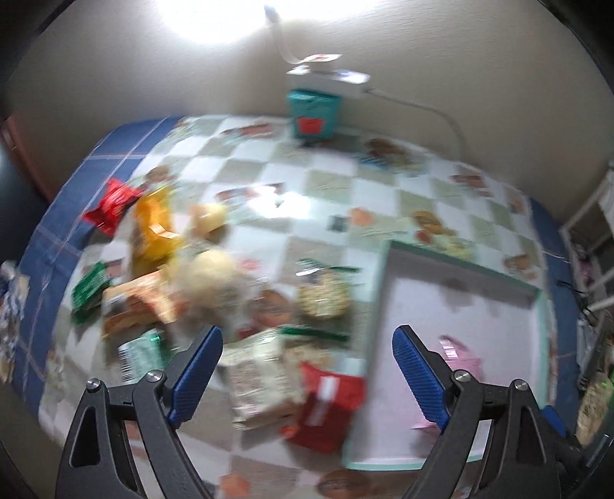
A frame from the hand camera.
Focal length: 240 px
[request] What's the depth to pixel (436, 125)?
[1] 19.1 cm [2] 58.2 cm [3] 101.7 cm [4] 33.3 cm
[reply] [4] 33.3 cm
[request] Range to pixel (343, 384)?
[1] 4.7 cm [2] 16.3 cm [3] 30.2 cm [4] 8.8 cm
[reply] [2] 16.3 cm
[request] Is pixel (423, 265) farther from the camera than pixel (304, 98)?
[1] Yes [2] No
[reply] [2] No
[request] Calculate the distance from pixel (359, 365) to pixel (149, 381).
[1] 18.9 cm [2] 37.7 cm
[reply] [1] 18.9 cm
